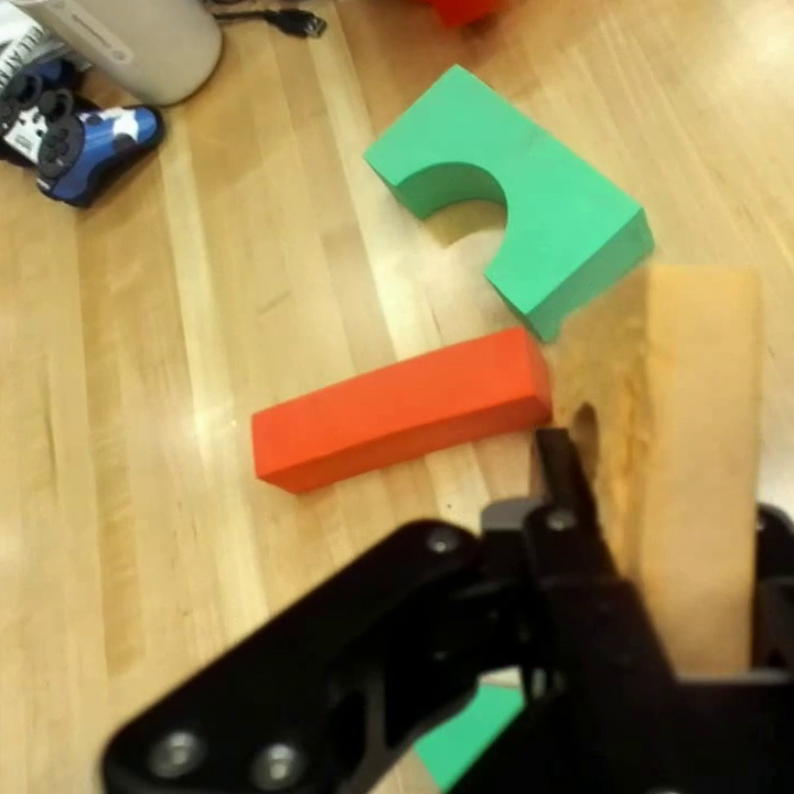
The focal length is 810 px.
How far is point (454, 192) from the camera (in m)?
0.451
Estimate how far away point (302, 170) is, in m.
0.518
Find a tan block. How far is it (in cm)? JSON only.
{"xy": [703, 440], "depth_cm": 11.5}
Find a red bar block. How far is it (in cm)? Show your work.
Location: (405, 407)
Opposite edges: (386, 366), (412, 459)
Apparent span = √((412 - 386)² + (459 - 366)²) = 97 px
Real span ≈ 5.0 cm
Distance from the camera = focal length × real span / apparent span = 810 × 5.0 / 97 = 41.8 cm
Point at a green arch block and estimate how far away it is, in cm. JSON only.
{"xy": [555, 197], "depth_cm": 39.5}
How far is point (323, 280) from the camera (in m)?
0.482
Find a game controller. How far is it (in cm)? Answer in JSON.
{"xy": [79, 137], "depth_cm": 54.2}
